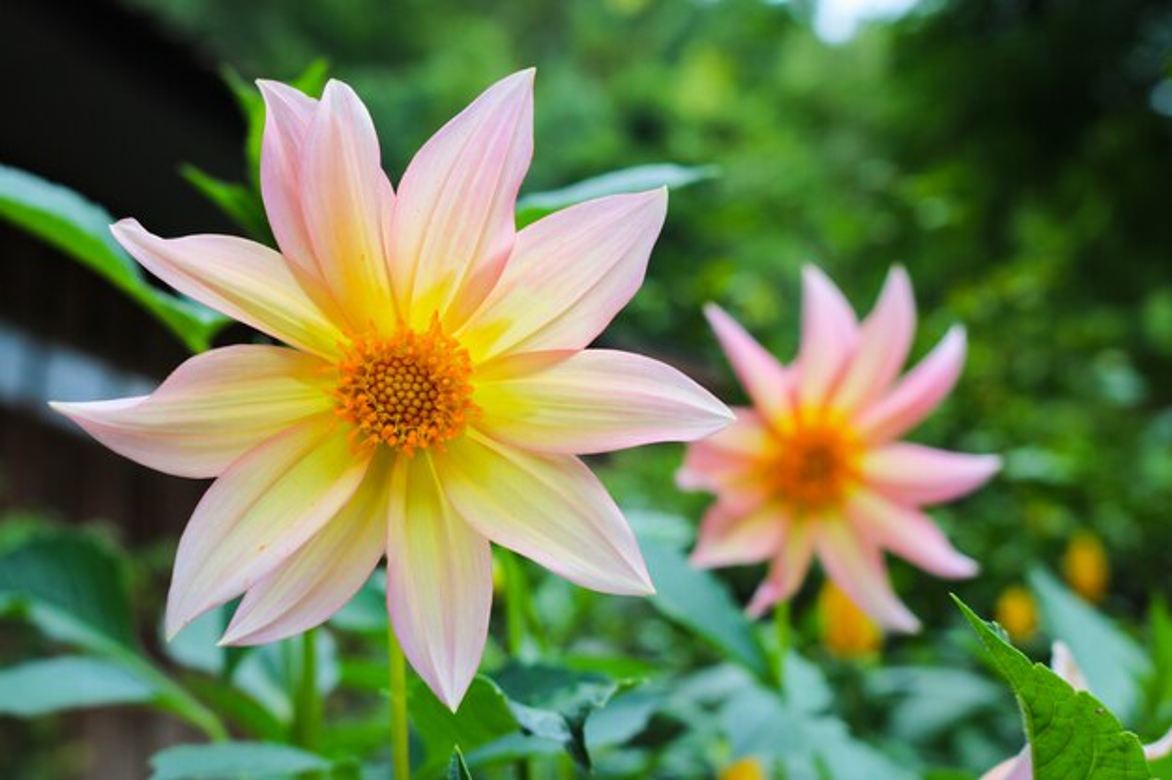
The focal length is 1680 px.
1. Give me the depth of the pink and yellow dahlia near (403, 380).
0.264m.
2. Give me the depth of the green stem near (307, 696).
0.300m.
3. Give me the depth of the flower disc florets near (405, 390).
0.262m.
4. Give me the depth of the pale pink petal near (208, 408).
0.248m.
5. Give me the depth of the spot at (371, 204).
0.254m.
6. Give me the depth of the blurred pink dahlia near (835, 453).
0.374m.
